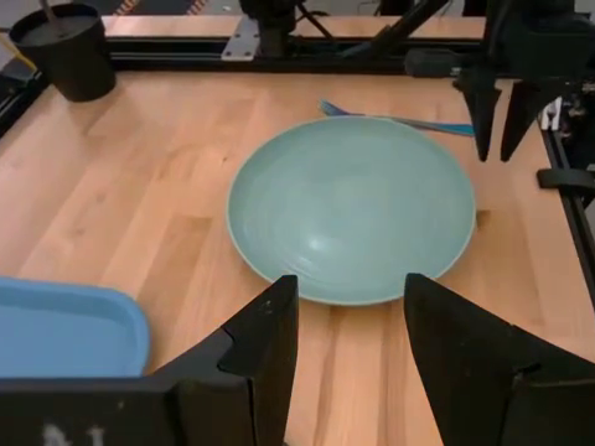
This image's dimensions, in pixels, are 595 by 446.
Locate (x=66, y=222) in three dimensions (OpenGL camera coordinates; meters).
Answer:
(-0.262, 0.001, -0.465)

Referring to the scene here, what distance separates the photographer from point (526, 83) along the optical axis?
0.329 meters

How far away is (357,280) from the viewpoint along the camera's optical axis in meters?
0.371

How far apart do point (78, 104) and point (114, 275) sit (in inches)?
12.99

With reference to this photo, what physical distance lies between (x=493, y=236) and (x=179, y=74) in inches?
20.06

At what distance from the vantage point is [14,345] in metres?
0.376

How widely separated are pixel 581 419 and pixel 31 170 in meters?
0.618

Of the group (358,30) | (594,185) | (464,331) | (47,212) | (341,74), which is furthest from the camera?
(358,30)

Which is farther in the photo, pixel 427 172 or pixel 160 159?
pixel 160 159

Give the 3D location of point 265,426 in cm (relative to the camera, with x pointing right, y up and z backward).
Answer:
(-0.5, -3.5, -6.9)

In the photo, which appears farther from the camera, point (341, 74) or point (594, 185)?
point (341, 74)

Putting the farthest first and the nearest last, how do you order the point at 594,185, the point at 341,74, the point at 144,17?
the point at 144,17
the point at 341,74
the point at 594,185

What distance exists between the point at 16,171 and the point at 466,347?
0.608 m

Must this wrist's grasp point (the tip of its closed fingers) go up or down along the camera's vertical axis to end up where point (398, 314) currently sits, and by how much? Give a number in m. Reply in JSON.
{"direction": "down", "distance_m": 0.061}

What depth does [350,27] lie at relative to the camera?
2.149 feet

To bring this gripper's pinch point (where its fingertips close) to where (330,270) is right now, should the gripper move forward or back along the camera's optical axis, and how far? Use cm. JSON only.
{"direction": "forward", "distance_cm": 27.6}

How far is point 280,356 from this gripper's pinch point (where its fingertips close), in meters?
0.035

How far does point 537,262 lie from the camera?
0.369 m

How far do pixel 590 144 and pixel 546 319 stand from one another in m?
0.395

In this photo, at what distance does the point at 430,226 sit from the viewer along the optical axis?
1.290 feet

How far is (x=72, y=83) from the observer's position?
0.581 m

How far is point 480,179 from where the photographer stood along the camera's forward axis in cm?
44.0

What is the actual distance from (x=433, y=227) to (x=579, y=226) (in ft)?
0.494

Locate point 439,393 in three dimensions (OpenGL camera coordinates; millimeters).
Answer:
(30, -36, -83)

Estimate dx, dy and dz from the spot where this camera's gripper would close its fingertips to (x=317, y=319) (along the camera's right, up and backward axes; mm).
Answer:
(4, -66, -251)

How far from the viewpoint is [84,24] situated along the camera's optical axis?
0.561 m

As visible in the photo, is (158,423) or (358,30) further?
(358,30)
